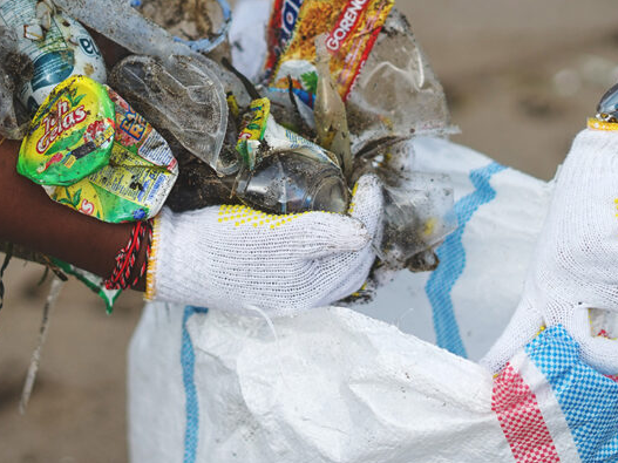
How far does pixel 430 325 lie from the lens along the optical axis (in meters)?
1.24

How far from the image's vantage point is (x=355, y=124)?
3.84ft

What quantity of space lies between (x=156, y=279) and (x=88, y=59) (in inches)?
9.1

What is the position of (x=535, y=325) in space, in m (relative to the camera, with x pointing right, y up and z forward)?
(0.21, -0.09, 1.04)

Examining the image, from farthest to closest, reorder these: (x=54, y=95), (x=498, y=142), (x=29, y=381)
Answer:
(x=498, y=142) → (x=29, y=381) → (x=54, y=95)

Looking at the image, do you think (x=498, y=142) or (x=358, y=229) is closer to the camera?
(x=358, y=229)

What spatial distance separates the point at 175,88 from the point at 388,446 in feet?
1.30

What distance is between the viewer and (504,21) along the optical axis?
10.5 ft

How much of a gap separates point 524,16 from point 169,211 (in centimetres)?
243

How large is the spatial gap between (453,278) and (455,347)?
0.08 meters

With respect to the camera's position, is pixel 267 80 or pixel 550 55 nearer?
pixel 267 80

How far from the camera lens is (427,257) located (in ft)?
3.79

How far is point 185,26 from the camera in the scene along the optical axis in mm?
1213

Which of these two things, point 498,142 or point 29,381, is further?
point 498,142

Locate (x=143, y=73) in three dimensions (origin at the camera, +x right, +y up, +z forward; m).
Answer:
(-0.17, 0.16, 1.05)

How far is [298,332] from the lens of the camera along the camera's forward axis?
1.08 meters

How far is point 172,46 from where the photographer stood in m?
1.09

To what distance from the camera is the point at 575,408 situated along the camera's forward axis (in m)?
0.97

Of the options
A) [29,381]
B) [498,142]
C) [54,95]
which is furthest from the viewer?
[498,142]

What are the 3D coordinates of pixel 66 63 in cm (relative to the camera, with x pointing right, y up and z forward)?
(-23, 16, 101)

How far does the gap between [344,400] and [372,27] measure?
1.29ft

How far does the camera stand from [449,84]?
118 inches

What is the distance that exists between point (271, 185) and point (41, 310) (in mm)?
1464
